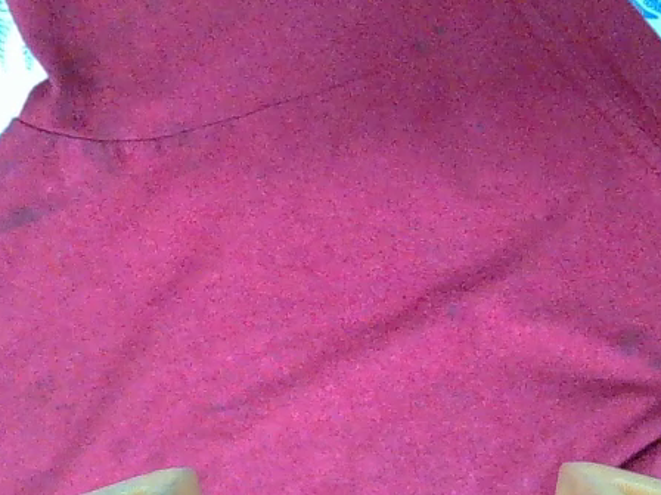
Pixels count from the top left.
ok so pixel [556, 301] and pixel [130, 173], which one is further away from the camera in this shot
[1] pixel [130, 173]
[2] pixel [556, 301]
Answer: 1
Tell me: pixel [278, 21] or pixel [648, 208], which is nearer the camera?
[1] pixel [648, 208]
[2] pixel [278, 21]
Answer: 1
What's the distance from my viewpoint to pixel [524, 317]?
[1] 206 millimeters
[2] 359 millimeters
Answer: 1
From the camera, how far is pixel [641, 464]?
[1] 191 millimeters
[2] 120 millimeters
Answer: 1
Where along the depth axis is pixel [490, 447], counting from the camera?
[1] 64 millimeters
[2] 205 millimeters
[3] 115 millimeters
[4] 36 millimeters
Answer: 2
